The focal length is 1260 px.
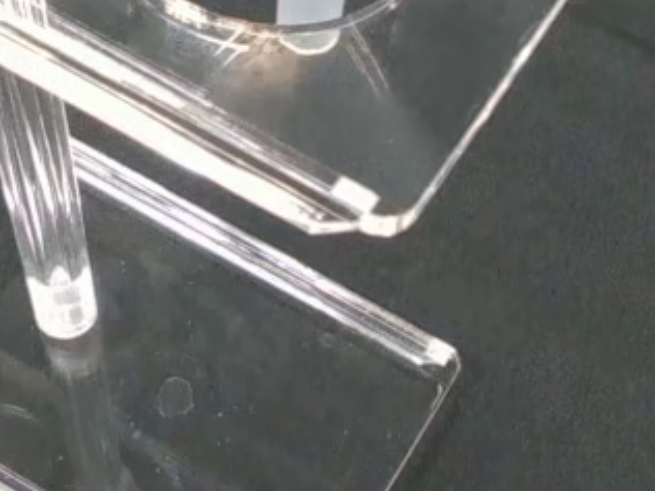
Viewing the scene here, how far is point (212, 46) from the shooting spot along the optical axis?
17.2cm

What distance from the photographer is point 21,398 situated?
342 mm

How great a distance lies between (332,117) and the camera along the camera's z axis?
167 millimetres

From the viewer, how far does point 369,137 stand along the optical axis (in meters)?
0.166

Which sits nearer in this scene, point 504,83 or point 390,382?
point 504,83

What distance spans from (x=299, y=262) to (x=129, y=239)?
49mm

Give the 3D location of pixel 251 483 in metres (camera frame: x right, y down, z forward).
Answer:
(-0.020, 0.063, 0.334)

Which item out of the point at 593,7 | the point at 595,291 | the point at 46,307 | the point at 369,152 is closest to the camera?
the point at 369,152

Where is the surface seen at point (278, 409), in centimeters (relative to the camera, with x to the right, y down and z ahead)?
(-1.3, 4.5, 34.6)

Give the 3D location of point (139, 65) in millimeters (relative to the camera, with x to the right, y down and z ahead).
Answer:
(-25, -24, 170)

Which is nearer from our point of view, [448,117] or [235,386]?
[448,117]

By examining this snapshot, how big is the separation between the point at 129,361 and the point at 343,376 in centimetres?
5.8

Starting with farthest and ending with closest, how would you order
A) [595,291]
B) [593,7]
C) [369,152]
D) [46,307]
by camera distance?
1. [593,7]
2. [595,291]
3. [46,307]
4. [369,152]

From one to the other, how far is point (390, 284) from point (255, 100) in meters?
0.205

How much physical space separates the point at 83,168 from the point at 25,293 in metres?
0.043

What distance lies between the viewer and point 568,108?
1.340 ft

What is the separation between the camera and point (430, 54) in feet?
0.573

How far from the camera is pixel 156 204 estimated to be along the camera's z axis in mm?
375

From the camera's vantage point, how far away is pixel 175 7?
175 millimetres

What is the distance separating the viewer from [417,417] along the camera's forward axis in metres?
0.348

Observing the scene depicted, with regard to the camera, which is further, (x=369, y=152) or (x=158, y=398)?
(x=158, y=398)
